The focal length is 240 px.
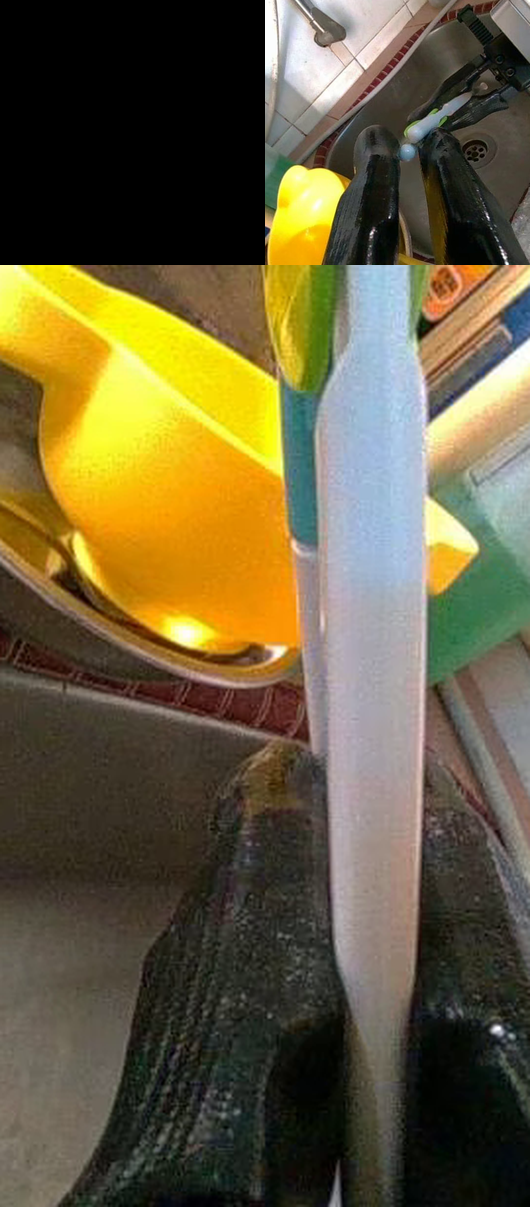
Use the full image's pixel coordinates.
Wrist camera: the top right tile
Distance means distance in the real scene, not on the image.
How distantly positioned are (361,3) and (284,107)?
27.4 centimetres

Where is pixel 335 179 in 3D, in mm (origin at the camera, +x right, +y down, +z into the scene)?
(-57, 43, 221)

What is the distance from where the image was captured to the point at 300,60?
0.457m

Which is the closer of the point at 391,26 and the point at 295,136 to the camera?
the point at 295,136

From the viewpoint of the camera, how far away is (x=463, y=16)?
17.7 centimetres

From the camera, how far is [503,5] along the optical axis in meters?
0.117

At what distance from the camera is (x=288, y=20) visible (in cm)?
42.8

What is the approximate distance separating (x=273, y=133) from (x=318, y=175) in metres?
0.266

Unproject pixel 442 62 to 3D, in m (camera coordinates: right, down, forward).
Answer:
(0.100, -0.158, 0.542)

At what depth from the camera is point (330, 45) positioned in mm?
489

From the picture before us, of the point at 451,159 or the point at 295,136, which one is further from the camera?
the point at 295,136

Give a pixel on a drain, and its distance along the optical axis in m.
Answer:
(475, 151), 0.457 m

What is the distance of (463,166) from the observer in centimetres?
7.1

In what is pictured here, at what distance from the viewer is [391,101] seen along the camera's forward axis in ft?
1.625

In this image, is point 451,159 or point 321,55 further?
point 321,55

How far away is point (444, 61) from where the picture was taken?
0.543 metres

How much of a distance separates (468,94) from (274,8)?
39.3cm

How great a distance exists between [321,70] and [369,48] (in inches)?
4.98
